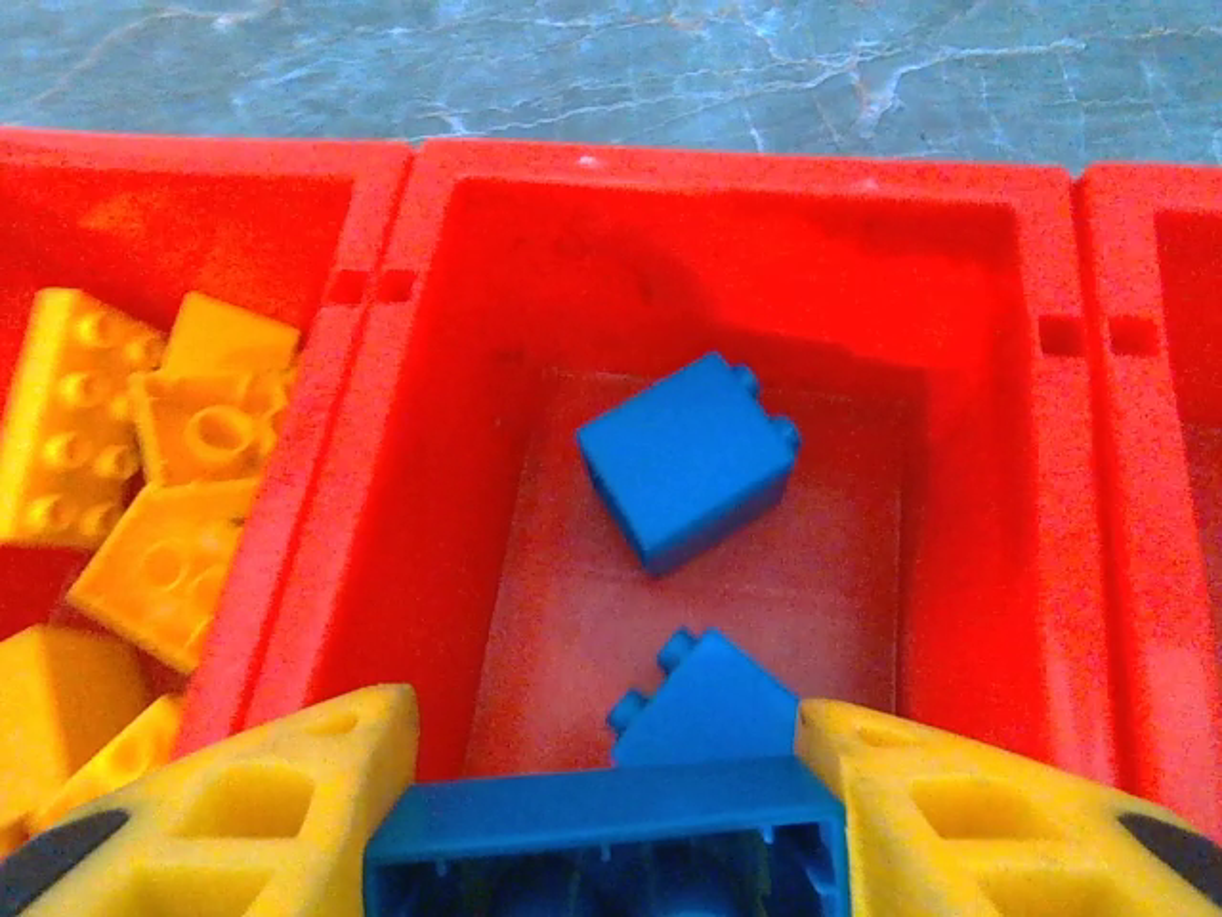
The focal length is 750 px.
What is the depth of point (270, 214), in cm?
15.9
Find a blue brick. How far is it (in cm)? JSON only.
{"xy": [718, 707], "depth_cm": 14.2}
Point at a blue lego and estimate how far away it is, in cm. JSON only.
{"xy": [690, 459], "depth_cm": 16.2}
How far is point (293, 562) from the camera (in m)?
0.118
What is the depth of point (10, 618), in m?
0.187
